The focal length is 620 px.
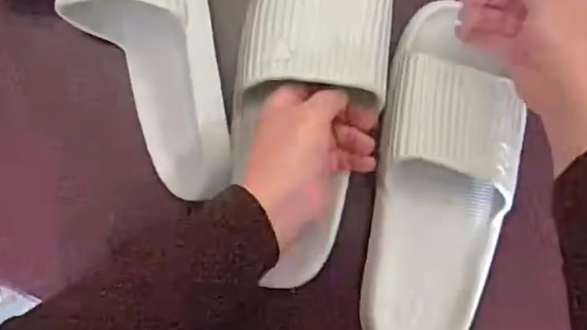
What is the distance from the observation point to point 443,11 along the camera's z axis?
48.8 centimetres

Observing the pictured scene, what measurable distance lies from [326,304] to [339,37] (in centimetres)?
20.5

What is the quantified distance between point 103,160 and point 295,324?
0.193 meters

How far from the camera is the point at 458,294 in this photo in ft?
1.624

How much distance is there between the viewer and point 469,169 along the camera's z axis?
45.7 centimetres

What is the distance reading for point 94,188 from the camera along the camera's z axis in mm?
484

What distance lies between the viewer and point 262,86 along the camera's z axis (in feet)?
1.510

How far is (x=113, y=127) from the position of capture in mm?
485

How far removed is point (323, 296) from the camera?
1.611 ft

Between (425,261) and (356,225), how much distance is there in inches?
2.38

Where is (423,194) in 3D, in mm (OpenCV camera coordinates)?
(101, 22, 483)

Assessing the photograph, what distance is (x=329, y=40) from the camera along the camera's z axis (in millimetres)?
448

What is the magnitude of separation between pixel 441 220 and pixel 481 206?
0.033 meters

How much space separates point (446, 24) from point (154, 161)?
0.830 feet

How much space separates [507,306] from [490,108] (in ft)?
0.541

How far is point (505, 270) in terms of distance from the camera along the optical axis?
51.2cm

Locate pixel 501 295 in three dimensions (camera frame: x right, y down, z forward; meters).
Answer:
(0.170, 0.105, 0.512)

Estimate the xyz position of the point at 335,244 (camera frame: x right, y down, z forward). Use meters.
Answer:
(0.034, 0.061, 0.496)
